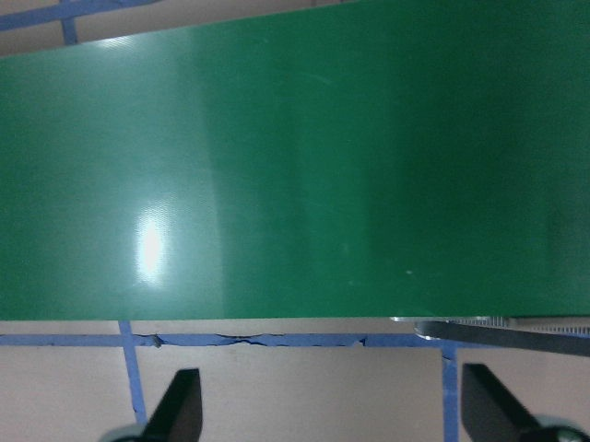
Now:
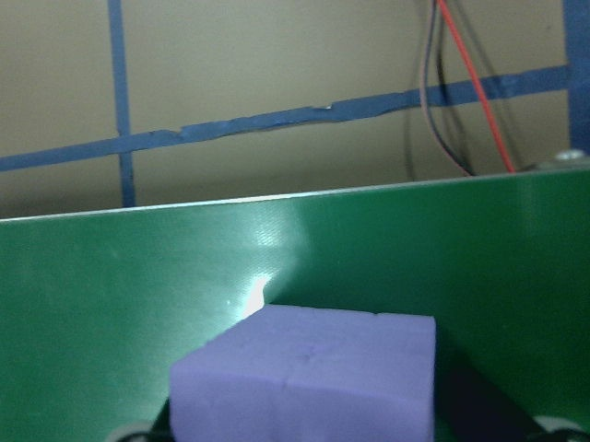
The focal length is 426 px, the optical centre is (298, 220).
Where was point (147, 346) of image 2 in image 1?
[121, 158]
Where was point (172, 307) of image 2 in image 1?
[141, 123]
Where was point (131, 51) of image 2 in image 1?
out of view
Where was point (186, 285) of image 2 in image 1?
[152, 104]
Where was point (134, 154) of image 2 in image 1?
[78, 21]
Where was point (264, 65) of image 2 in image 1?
out of view
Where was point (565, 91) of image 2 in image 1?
out of view
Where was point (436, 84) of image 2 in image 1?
out of view
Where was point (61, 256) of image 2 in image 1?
[35, 92]
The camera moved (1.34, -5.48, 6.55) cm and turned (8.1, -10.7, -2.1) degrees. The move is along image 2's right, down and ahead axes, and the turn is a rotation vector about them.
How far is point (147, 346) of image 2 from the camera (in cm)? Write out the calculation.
Same point in image 1: (121, 158)
Lens distortion: small
With the camera's turn undone = (121, 158) rotated by (-8.1, 10.7, 2.1) degrees = (211, 216)
Disparity in y = 216 - 346 = -130 px
Pixels from centre = 216 - 220 = -4 px
Depth = (focal length * move down - pixels from centre * move ahead) / disparity = (426 * (-5.48) - (-4) * 6.55) / (-130) = (-2334.48 - (-26.2)) / (-130) = -2308.28 / (-130) = 17.8 cm
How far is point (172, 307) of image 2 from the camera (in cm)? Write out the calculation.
Same point in image 1: (141, 123)
Lens distortion: small
With the camera's turn undone = (141, 123) rotated by (-8.1, 10.7, 2.1) degrees = (231, 184)
Disparity in y = 184 - 307 = -123 px
Pixels from centre = 184 - 220 = -36 px
Depth = (focal length * move down - pixels from centre * move ahead) / disparity = (426 * (-5.48) - (-36) * 6.55) / (-123) = (-2334.48 - (-235.8)) / (-123) = -2098.68 / (-123) = 17.1 cm
